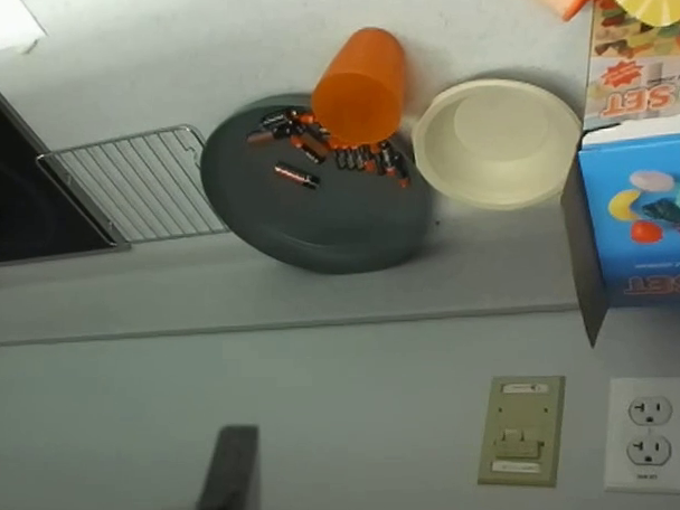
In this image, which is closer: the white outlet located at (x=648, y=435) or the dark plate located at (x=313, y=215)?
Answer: The white outlet is in front.
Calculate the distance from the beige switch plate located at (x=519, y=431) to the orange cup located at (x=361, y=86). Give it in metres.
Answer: I'd say 0.343 m.
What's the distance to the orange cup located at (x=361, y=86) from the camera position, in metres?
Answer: Roughly 0.685 m.
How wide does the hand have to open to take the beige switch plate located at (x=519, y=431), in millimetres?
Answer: The beige switch plate located at (x=519, y=431): about 70 mm.
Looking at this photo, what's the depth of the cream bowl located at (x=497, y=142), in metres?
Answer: Looks like 0.799 m.
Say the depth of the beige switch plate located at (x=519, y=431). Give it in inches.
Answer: It's 30.2 in away.
